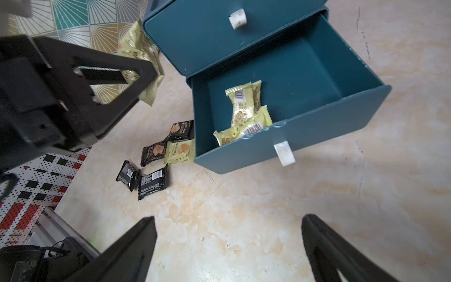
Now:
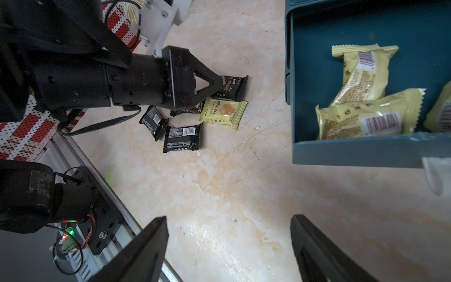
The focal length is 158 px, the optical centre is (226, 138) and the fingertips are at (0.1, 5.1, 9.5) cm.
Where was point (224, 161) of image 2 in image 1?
[188, 191]
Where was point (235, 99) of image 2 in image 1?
[189, 137]
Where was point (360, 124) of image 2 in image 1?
[241, 135]
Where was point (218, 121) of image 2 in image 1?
[179, 159]
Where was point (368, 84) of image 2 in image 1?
[244, 110]
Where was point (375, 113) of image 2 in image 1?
[247, 126]
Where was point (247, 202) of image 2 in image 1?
[209, 220]
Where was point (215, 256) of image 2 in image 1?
[191, 277]
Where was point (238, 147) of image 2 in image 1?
[197, 175]
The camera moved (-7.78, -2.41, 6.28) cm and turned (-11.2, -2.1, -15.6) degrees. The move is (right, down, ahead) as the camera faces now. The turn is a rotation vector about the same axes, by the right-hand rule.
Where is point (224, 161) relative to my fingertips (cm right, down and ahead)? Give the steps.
In image 1: (188, 191)
Lens distortion: small
With the camera's turn undone = (188, 191) rotated by (11.2, 2.1, 15.6) degrees = (187, 148)
Shift in x = 187 - 224 = -37 px
Pixels from centre = 187 - 226 = -39 px
Depth = (focal length * move right - pixels from centre * move ahead) / shift = (158 * (-7.78) - (-39) * 6.28) / (-37) = (-1229.24 - (-244.92)) / (-37) = -984.32 / (-37) = 26.6 cm
Right of the camera: about -0.4 cm
Down from the camera: about 3.6 cm
Offset = (right, down, depth) - fingertips = (-0.4, 3.6, 26.6) - (0.1, 5.1, 9.5) = (-0.5, -1.5, 17.1) cm
Between the fingers? no
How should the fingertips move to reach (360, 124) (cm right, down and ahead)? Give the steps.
In image 1: (241, 135)
Lens distortion: small
With the camera's turn undone = (241, 135) rotated by (11.2, 2.1, 15.6) degrees = (252, 109)
Shift in x = 252 - 360 = -108 px
Pixels from centre = 252 - 226 = 26 px
Depth = (focal length * move right - pixels from centre * move ahead) / shift = (158 * (-7.78) - 26 * 6.28) / (-108) = (-1229.24 - 163.28) / (-108) = -1392.52 / (-108) = 12.9 cm
Right of the camera = (x - centre x) * depth / focal length = (360 - 226) * 12.9 / 158 = 10.9 cm
Down from the camera = (y - centre y) * depth / focal length = (124 - 138) * 12.9 / 158 = -1.1 cm
Offset = (right, down, depth) - fingertips = (10.9, -1.1, 12.9) - (0.1, 5.1, 9.5) = (10.8, -6.2, 3.4) cm
Between the fingers? no
